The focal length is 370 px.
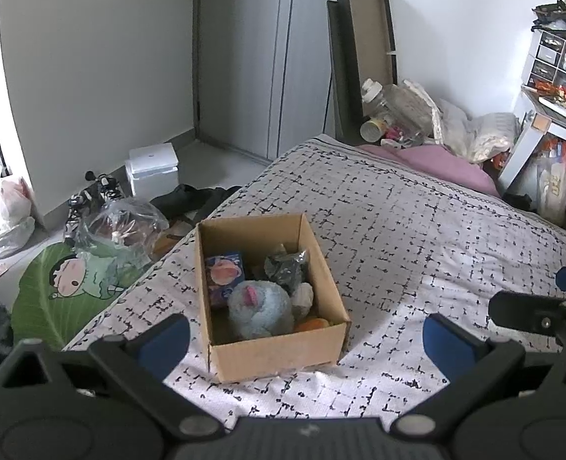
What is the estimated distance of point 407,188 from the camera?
0.754 meters

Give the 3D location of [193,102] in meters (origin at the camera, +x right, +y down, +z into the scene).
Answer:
(-0.457, -0.640, 1.755)

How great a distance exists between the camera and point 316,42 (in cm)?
129.1

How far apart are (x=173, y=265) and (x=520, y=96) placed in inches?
45.08

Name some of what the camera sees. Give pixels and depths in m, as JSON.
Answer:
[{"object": "light-blue plush", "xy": [260, 308], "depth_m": 0.441}, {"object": "white bin", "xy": [153, 171], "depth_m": 1.387}, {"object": "small pink-and-blue carton", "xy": [225, 276], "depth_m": 0.502}, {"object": "green leaf-shaped mat", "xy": [63, 290], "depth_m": 1.056}, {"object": "pink pillow", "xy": [437, 166], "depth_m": 0.855}, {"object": "patterned bedspread", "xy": [412, 246], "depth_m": 0.632}]

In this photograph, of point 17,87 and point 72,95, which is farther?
point 72,95

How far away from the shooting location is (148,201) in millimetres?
1329

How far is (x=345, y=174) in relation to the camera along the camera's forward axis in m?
0.785

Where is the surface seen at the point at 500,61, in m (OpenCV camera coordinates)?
(0.702, -0.555, 0.971)

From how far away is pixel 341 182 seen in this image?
75.9 centimetres

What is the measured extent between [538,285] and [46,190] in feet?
5.072

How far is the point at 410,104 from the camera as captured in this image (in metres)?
0.941

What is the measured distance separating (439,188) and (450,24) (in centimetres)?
66.7

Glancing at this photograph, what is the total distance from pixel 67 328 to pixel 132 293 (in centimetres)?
65.0

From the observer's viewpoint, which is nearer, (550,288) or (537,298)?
(537,298)

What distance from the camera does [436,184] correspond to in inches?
30.42

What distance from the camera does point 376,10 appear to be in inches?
40.75

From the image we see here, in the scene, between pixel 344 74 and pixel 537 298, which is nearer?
pixel 537 298
